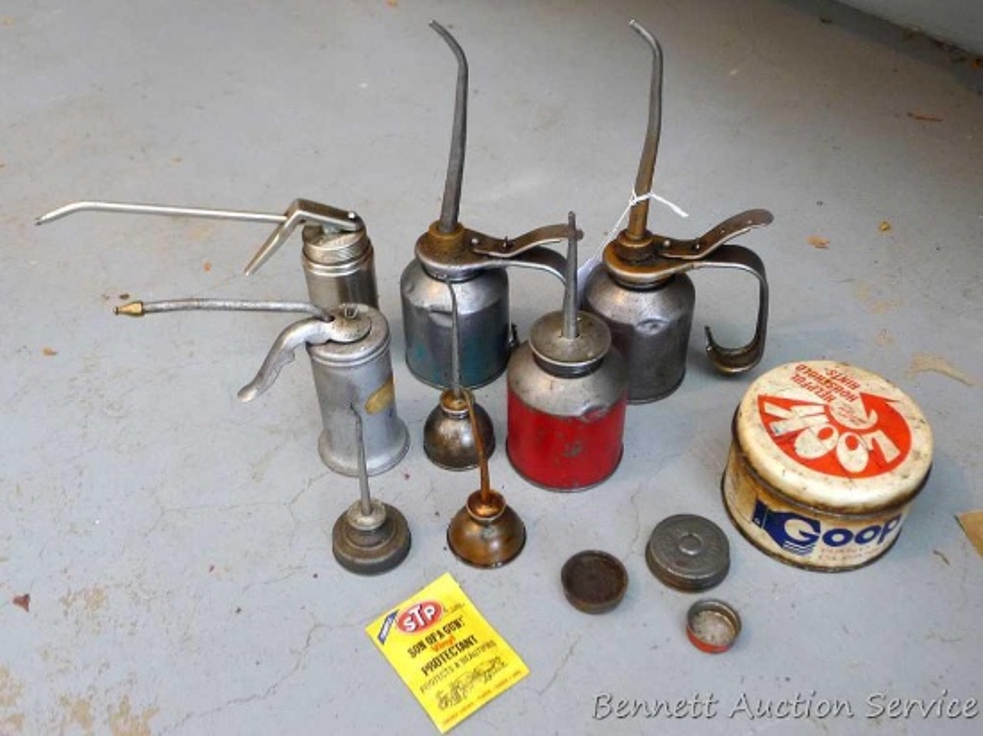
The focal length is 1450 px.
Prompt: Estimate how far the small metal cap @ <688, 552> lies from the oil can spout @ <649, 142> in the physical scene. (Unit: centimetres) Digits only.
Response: 25.6

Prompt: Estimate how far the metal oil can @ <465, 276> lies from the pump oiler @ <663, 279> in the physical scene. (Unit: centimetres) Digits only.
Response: 12.8

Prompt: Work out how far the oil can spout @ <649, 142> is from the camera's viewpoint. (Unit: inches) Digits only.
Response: 35.7

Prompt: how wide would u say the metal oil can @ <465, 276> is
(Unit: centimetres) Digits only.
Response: 10.2

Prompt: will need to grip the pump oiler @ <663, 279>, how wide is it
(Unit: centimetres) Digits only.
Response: 11.6

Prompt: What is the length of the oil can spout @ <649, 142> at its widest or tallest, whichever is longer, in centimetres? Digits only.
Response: 13.0

